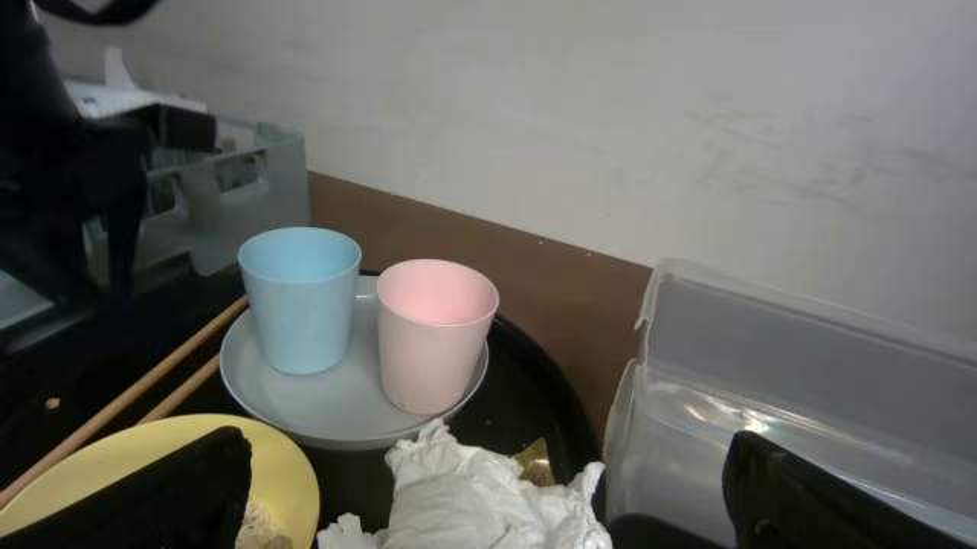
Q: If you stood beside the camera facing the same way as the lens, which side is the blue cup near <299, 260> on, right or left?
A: Left.
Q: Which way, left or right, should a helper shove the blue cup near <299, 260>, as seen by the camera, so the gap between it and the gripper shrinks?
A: Right.
